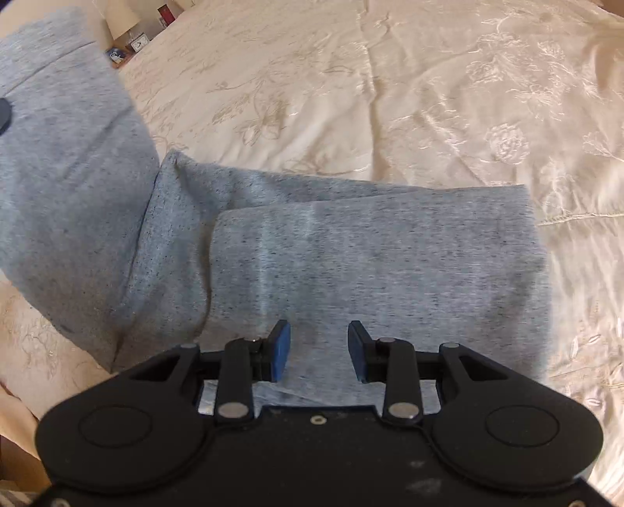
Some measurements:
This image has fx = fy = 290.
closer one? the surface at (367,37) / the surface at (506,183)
The surface at (506,183) is the nearer one.
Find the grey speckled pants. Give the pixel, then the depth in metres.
(350,257), 0.214 meters
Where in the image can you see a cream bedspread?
(389,97)
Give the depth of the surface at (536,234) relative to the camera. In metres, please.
Roughly 0.174 meters from the viewpoint.
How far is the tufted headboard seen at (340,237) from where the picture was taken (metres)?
This image doesn't seem to have a tufted headboard in it.
